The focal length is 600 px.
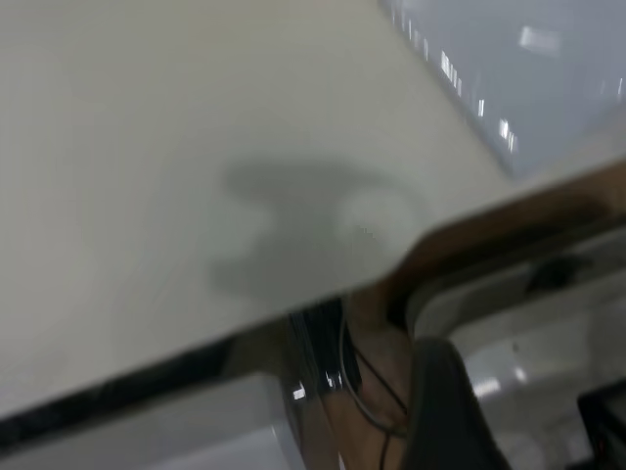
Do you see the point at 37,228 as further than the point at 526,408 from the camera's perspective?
No

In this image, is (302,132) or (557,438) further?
(557,438)

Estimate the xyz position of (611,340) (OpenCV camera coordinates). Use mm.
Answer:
(367, 123, 761)

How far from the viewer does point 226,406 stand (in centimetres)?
88.0

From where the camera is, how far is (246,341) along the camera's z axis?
45.92 inches

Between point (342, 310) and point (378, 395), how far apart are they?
0.216 metres

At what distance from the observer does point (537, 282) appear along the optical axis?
3.108 feet

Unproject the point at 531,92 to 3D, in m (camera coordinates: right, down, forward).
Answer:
(0.162, -0.114, 0.461)

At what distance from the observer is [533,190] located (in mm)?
472

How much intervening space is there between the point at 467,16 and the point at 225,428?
641 mm

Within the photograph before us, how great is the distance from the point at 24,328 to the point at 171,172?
0.566 ft

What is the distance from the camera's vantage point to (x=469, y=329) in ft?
2.595

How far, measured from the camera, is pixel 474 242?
132.6cm

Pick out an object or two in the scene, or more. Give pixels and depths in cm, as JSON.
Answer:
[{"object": "bag", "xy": [528, 69], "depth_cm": 45.9}]

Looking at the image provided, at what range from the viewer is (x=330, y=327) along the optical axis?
4.345 ft

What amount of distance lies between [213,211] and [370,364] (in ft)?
3.167

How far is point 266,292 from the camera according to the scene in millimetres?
480

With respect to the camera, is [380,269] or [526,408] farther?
[526,408]
